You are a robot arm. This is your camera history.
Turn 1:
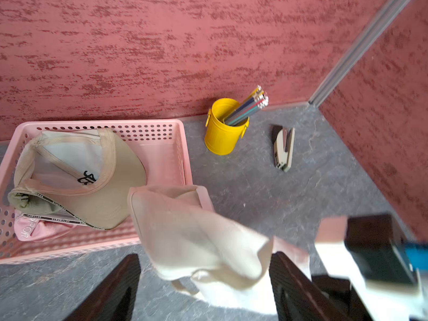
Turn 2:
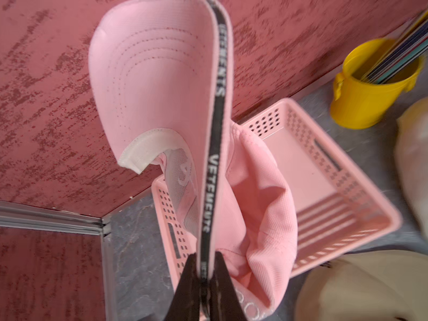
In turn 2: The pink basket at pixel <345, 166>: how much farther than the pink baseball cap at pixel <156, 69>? Measured from the camera, the pink basket at pixel <345, 166> sits behind the pink baseball cap at pixel <156, 69> by 7.1 in.
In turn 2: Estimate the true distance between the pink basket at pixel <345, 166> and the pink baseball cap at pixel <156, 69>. In the real scene, the pink basket at pixel <345, 166> and the pink baseball cap at pixel <156, 69> are separated by 12.1 in, point to point.
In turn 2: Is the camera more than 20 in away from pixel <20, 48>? No
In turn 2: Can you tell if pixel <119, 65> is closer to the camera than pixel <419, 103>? Yes
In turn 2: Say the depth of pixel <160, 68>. From where the picture was taken, pixel <160, 68> is about 4.4 in away.
